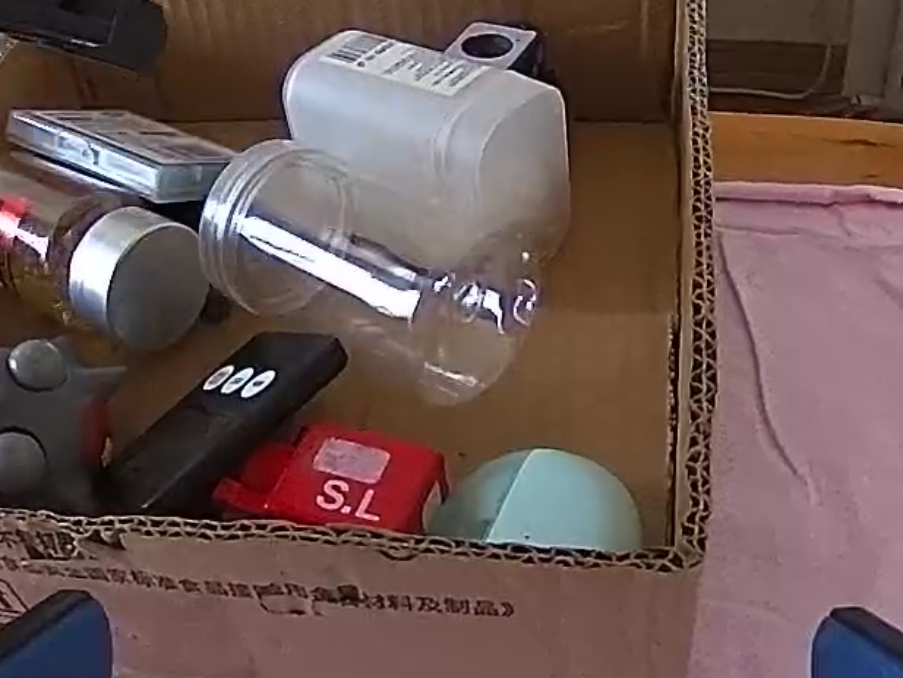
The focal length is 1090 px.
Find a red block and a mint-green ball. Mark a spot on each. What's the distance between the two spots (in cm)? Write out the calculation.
Red block: pixel (343, 488), depth ≈ 25.8 cm
Mint-green ball: pixel (548, 503), depth ≈ 25.6 cm
Difference across the image ≈ 4.9 cm
Depth difference = 25.8 - 25.6 = 0.2 cm
Total distance = √(difference across the image² + depth difference²) = √(4.9² + 0.2²) = 4.9 cm
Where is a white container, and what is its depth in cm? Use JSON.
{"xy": [445, 129], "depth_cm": 30.4}
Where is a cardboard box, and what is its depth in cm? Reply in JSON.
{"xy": [270, 612], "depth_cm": 22.2}
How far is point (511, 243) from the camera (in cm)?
31.6
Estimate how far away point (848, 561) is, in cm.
27.8
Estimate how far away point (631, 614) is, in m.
0.206
